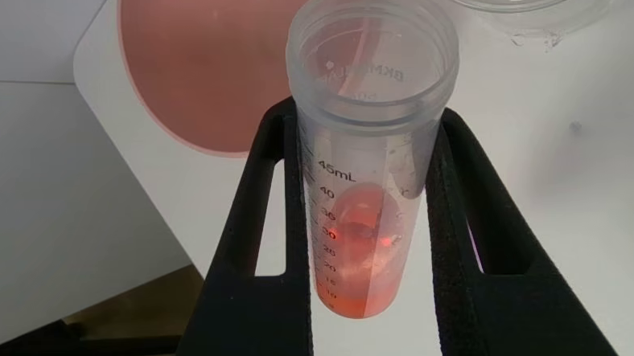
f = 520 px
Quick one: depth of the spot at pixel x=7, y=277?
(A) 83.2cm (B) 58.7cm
(B)

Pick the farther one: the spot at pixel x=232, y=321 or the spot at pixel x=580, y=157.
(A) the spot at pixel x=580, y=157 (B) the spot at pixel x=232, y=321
(A)

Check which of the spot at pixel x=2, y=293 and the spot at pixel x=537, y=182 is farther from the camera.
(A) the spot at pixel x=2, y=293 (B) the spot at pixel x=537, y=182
(A)

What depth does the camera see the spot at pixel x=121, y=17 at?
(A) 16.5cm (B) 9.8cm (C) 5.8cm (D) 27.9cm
(D)

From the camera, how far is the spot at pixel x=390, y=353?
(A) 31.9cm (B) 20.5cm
(A)

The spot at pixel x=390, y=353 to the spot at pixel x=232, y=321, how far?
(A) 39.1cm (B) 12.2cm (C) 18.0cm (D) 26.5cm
(D)

